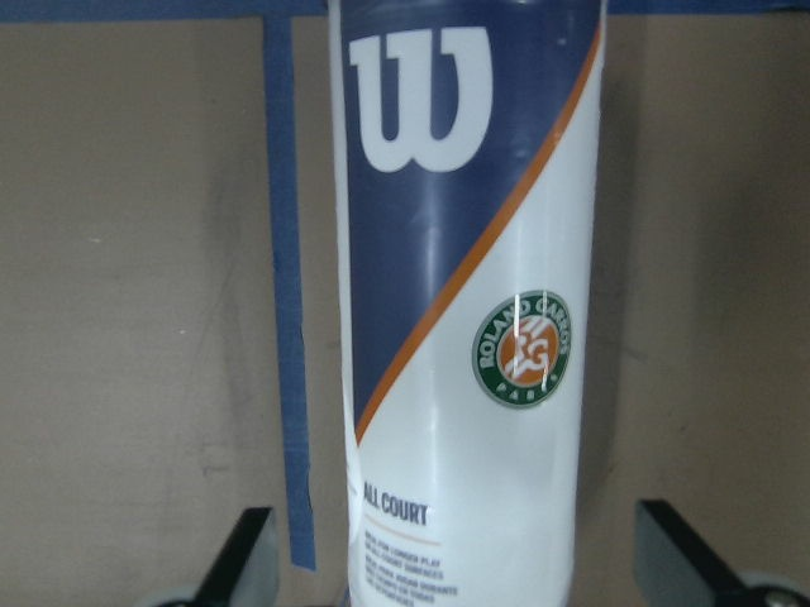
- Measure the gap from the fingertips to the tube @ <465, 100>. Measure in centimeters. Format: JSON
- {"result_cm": 11}
